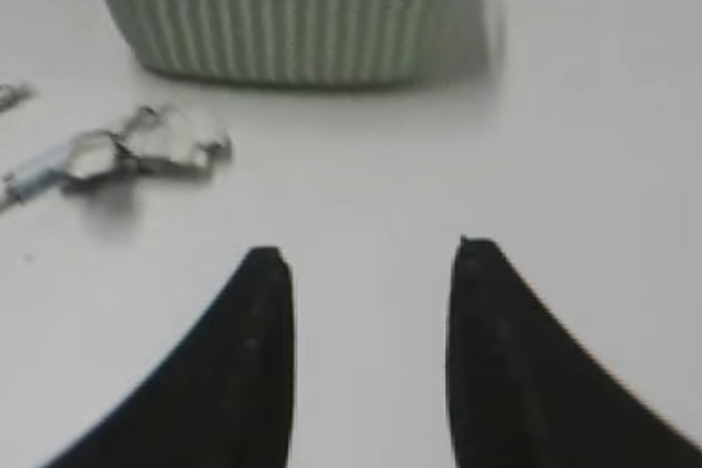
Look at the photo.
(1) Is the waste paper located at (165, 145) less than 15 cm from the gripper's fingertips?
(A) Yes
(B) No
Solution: B
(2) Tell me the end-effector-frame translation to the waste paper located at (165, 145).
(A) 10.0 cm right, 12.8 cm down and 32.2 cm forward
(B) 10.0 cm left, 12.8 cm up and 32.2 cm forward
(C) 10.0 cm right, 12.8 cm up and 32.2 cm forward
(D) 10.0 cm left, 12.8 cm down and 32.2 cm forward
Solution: D
